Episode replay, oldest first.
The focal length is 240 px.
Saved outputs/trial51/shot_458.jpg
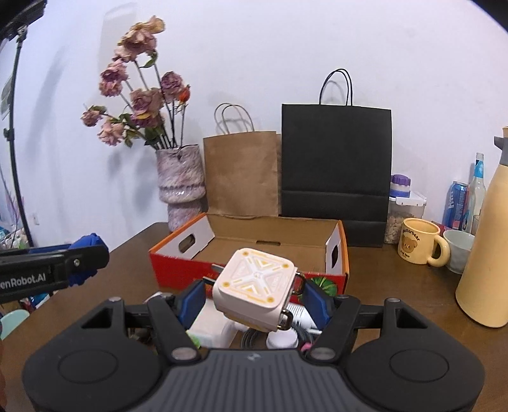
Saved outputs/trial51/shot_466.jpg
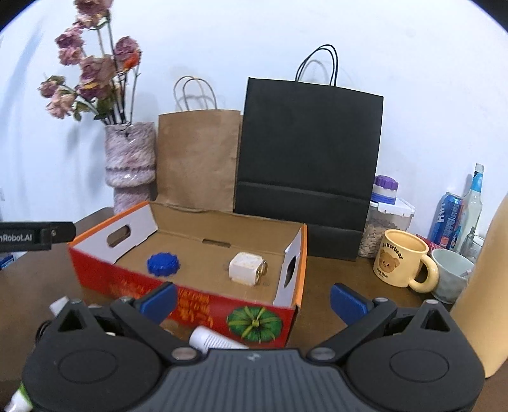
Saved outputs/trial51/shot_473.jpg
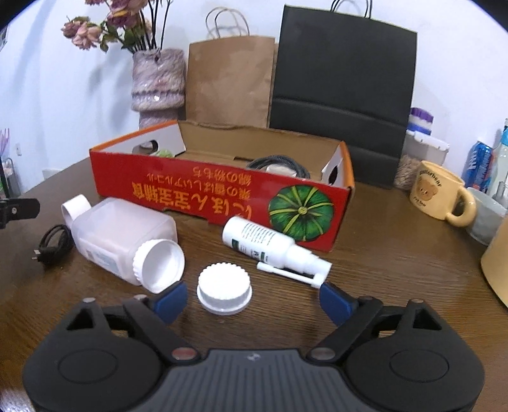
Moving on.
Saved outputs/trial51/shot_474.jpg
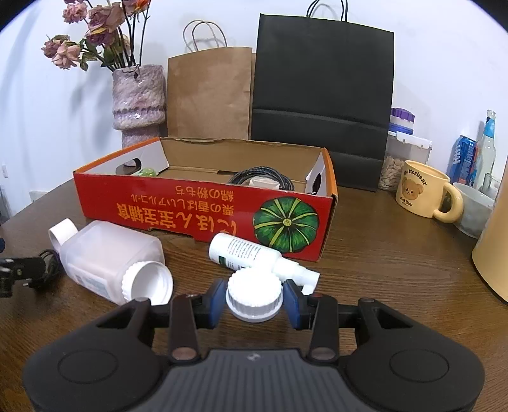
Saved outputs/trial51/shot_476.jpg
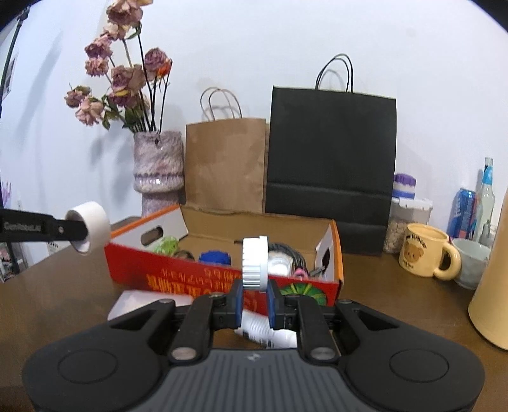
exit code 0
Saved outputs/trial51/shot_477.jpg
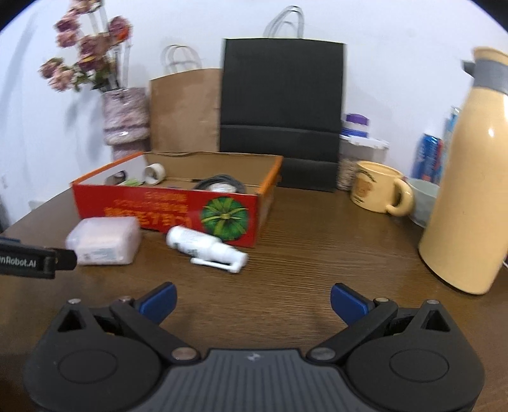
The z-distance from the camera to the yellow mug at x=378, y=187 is 38cm.
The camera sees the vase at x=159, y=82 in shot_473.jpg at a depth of 41cm.
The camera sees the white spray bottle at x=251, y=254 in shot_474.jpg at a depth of 19cm.
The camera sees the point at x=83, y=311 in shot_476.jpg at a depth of 24cm.
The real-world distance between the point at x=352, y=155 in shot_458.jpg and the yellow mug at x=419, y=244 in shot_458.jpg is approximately 25cm.
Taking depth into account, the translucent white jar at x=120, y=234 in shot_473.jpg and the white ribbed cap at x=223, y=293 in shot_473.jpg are 9cm apart.
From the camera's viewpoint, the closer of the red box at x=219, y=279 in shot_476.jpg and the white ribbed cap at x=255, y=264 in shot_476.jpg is the white ribbed cap.
